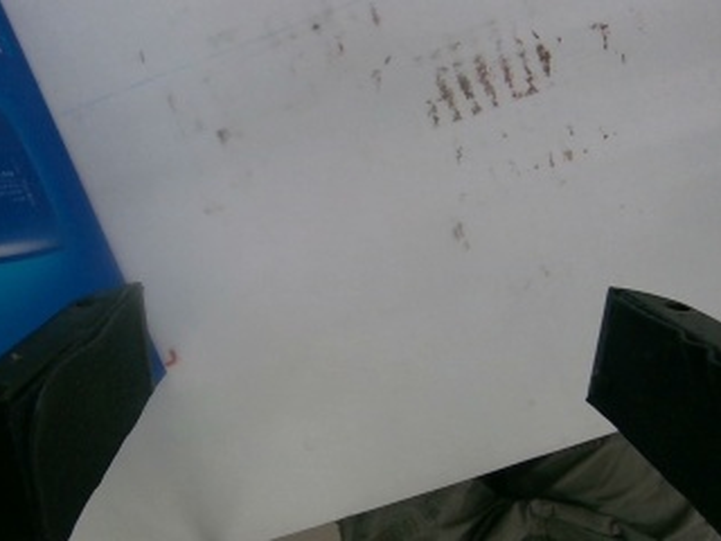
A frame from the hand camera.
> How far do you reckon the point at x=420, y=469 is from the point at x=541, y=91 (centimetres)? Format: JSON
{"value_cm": 24.3}
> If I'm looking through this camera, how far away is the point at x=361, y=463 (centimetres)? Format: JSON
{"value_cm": 31.9}
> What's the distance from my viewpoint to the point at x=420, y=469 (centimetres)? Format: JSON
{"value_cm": 32.5}
